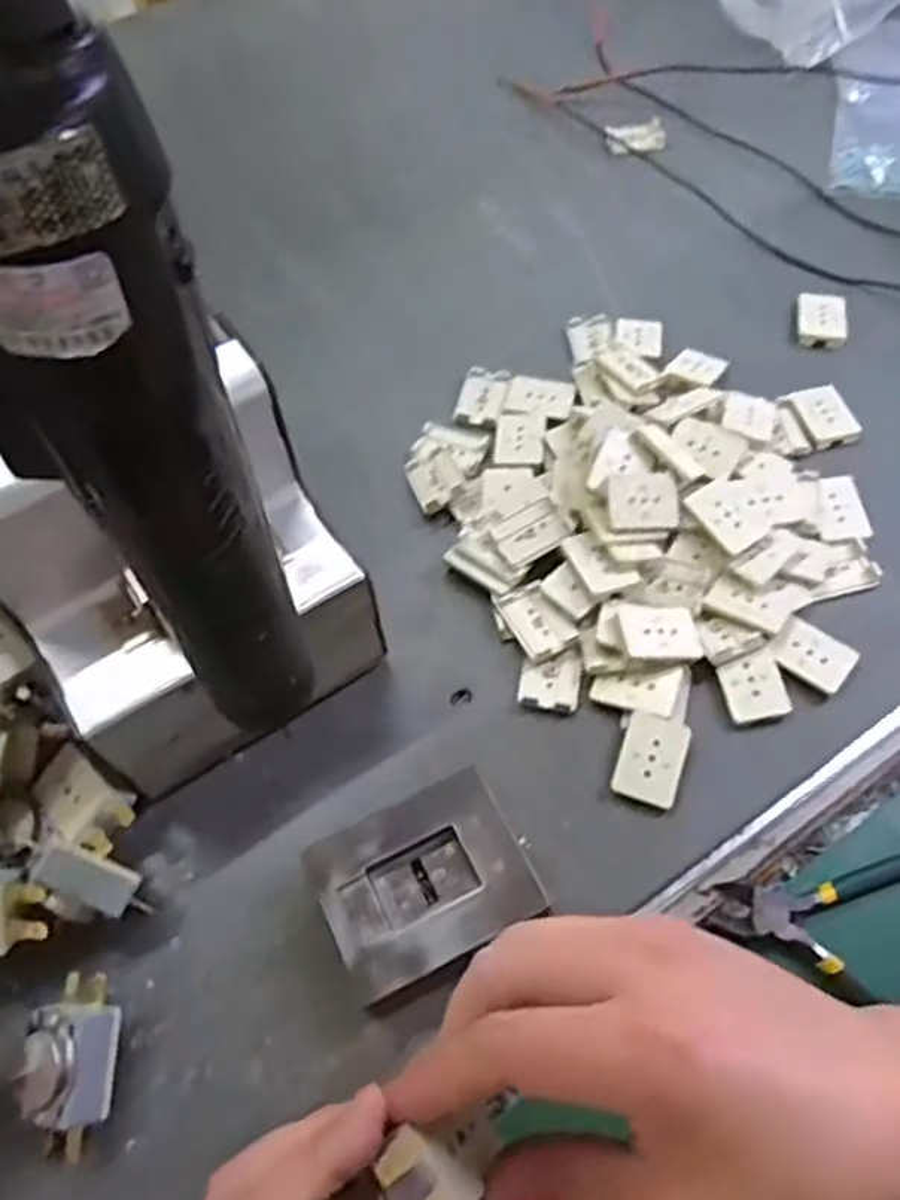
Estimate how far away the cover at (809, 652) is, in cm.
40.0
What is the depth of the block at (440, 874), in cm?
34.5
